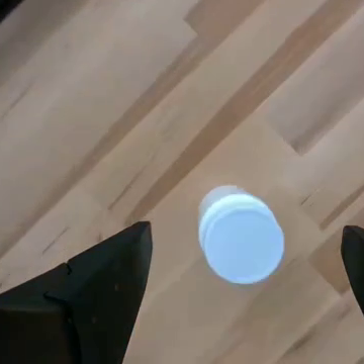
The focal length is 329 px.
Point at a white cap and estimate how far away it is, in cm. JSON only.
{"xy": [241, 240], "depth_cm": 14.4}
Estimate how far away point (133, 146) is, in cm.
20.7
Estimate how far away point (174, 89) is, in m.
0.206
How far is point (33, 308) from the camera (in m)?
0.055
